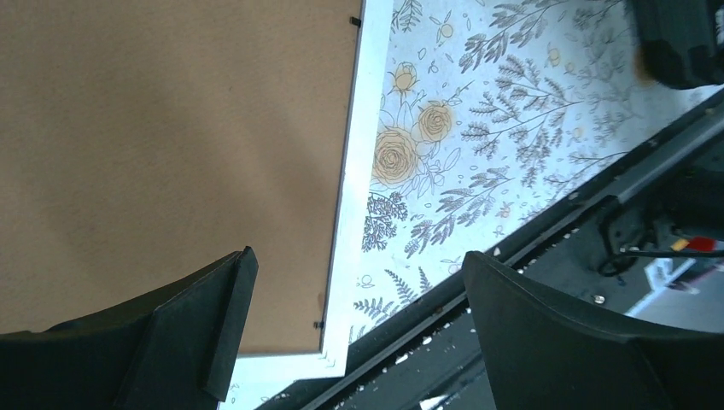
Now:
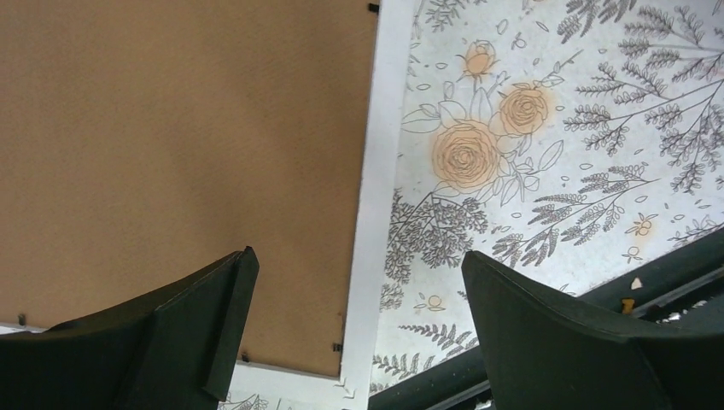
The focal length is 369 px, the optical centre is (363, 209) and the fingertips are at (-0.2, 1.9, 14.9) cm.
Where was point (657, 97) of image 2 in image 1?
[515, 120]
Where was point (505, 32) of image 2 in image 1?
[423, 58]
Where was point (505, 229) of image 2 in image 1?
[420, 216]
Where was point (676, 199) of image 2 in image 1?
[523, 191]
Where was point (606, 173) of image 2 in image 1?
[485, 173]
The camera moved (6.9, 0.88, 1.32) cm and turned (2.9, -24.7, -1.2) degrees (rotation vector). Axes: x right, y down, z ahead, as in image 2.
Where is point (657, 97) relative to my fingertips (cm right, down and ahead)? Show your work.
In image 1: (515, 120)
Lens distortion: small
Without the rotation = (515, 120) rotated by (-2.9, 24.7, 1.2) degrees = (758, 118)
Parallax in x = 758 − 657 = 101 px
Pixels from centre = 758 − 363 = 395 px
Depth = (focal length × move right − pixels from centre × move ahead) ÷ parallax = (369 × 6.9 − 395 × 1.32) ÷ 101 = (2546.1 − 521.4) ÷ 101 = 2024.7 ÷ 101 = 20.0 cm
Right of the camera ≈ 16.2 cm
Down from the camera ≈ -6.2 cm
From the fingertips = (right, down, depth) − fingertips = (16.2, -6.2, 20.0) − (-0.2, 1.9, 14.9) = (16.4, -8.1, 5.1) cm
Between the fingers? no
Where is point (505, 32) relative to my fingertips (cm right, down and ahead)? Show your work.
In image 1: (423, 58)
Lens distortion: small
Without the rotation = (423, 58) rotated by (-2.9, 24.7, 1.2) degrees = (612, 57)
Parallax in x = 612 − 505 = 107 px
Pixels from centre = 612 − 363 = 249 px
Depth = (focal length × move right − pixels from centre × move ahead) ÷ parallax = (369 × 6.9 − 249 × 1.32) ÷ 107 = (2546.1 − 328.68) ÷ 107 = 2217.42 ÷ 107 = 20.7 cm
Right of the camera ≈ 8.0 cm
Down from the camera ≈ -10.1 cm
From the fingertips = (right, down, depth) − fingertips = (8.0, -10.1, 20.7) − (-0.2, 1.9, 14.9) = (8.2, -12.0, 5.8) cm
Between the fingers? no
